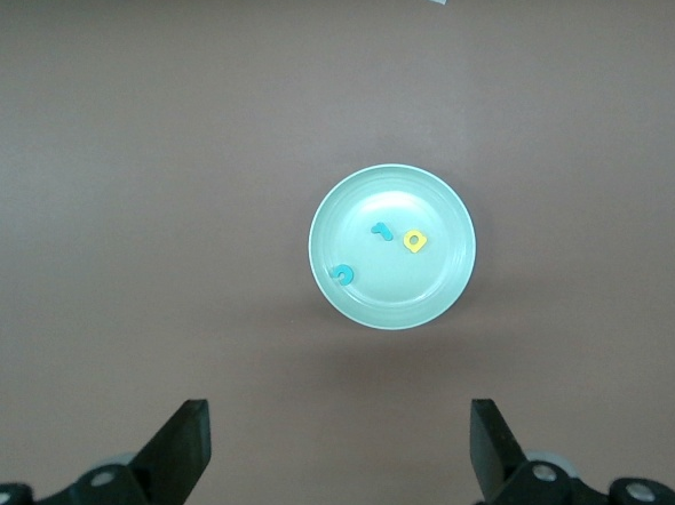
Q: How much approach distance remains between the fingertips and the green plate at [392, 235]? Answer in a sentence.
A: Along the gripper's pointing direction, the green plate lies ahead of the fingertips by 0.380m.
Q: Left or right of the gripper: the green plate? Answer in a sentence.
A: Relative to the gripper, the green plate is on the right.
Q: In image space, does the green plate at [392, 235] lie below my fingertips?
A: No.
